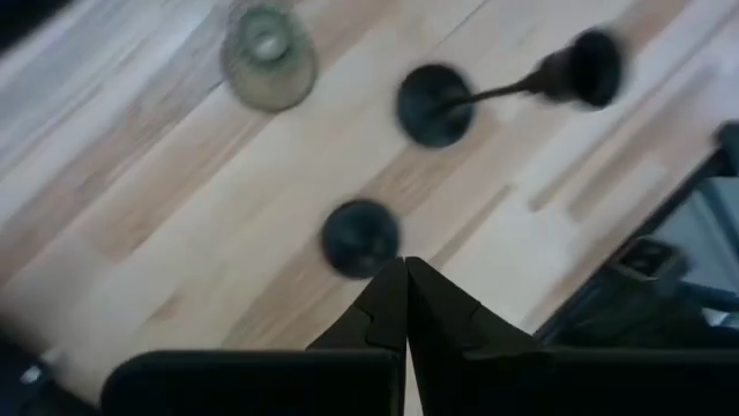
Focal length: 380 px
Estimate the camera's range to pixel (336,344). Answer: 5.9 cm
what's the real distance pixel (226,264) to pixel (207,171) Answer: 7.3 cm
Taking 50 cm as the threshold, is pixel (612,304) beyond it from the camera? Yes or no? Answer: no
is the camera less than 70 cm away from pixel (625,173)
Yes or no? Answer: yes
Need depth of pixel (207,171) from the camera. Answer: 27.8 cm
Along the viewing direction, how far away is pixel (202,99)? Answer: 26.9 cm
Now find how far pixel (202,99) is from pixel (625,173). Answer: 39.0 cm
